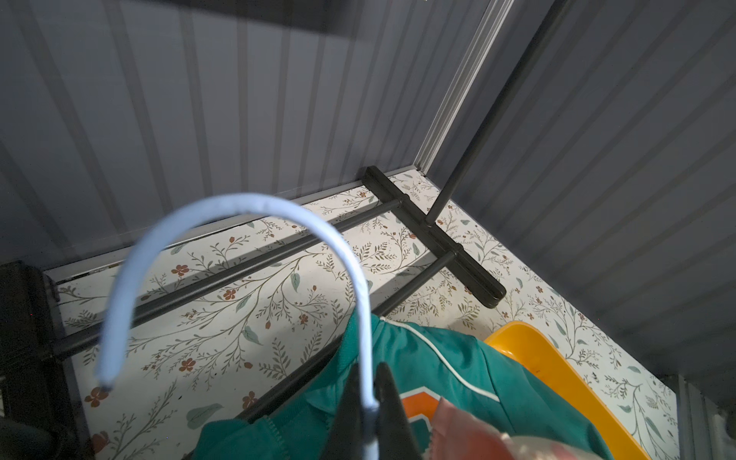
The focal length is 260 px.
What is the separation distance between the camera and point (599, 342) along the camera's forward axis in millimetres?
523

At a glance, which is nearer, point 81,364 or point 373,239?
point 81,364

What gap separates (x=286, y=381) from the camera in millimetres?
283

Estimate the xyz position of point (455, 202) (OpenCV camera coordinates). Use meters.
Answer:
(0.262, -0.076, 0.770)

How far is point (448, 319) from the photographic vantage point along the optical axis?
17.72 inches

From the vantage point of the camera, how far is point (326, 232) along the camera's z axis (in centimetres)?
6.1

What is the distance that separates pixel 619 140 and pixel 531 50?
311 millimetres

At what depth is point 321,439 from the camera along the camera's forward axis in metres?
0.195

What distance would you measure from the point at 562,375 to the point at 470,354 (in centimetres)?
23.9

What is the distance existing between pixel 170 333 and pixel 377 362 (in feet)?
0.837

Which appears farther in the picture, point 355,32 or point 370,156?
point 370,156

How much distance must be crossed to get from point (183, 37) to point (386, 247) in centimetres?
40.6

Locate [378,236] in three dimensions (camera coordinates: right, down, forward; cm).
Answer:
(2.1, 1.3, 52.9)

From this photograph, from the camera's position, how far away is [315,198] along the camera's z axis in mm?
550

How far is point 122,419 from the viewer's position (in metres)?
0.249

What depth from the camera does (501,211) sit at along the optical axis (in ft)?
2.250

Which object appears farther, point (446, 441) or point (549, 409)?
point (549, 409)

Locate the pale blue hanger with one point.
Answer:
(350, 259)
